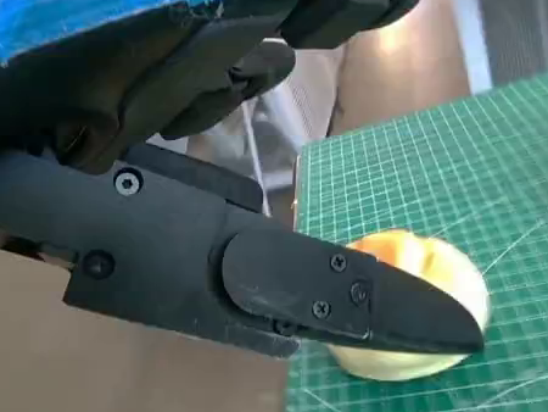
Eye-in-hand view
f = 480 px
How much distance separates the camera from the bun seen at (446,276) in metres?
Roughly 0.211 metres from the viewpoint.
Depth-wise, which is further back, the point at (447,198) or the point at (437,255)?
I'd go with the point at (447,198).
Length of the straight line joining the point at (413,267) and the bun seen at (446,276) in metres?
They're about 0.014 metres apart.
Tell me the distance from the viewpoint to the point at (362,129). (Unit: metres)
0.415 metres.
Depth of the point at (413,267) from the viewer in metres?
Roughly 0.214 metres.
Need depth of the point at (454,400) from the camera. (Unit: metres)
0.205 metres.
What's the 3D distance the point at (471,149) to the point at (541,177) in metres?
About 0.056 metres apart.
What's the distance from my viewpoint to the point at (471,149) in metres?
About 0.332 metres from the camera.
